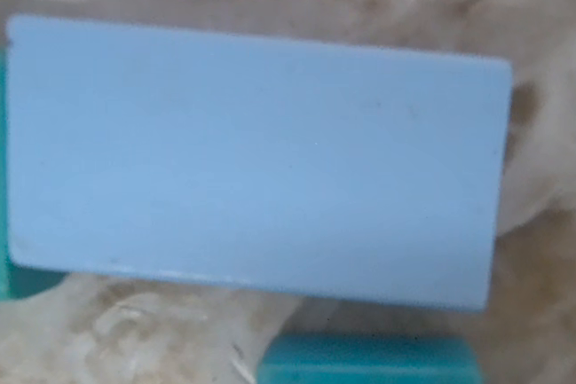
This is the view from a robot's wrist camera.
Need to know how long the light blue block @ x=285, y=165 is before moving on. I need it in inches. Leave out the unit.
2.3
